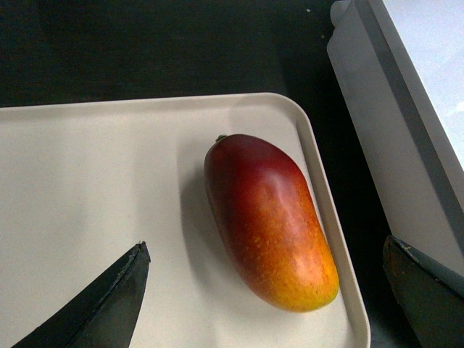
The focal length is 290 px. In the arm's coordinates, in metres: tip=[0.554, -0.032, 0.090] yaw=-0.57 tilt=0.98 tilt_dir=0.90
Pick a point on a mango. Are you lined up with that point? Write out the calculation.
Mango: at (269, 220)
Going straight down, the gripper lands at: (241, 272)
Error right in the picture ≈ 0.013 m
Error up in the picture ≈ 0.024 m
Picture right, in the arm's axes = (cos(yaw), sin(yaw)) = (cos(-0.57), sin(-0.57)) = (0.842, -0.540)
Picture up, in the arm's axes = (-sin(yaw), cos(yaw)) = (0.540, 0.842)
Move = error right × picture right + error up × picture up = 0.013 × (0.842, -0.540) + 0.024 × (0.540, 0.842) = (0.024, 0.013) m
Target = tip + move = (0.554, -0.032) + (0.024, 0.013) = (0.578, -0.019) m
Distance to move = √(0.024² + 0.013²) = 0.027 m
Lined up (within 0.02 m)? 0.027 ≥ 0.02, so no
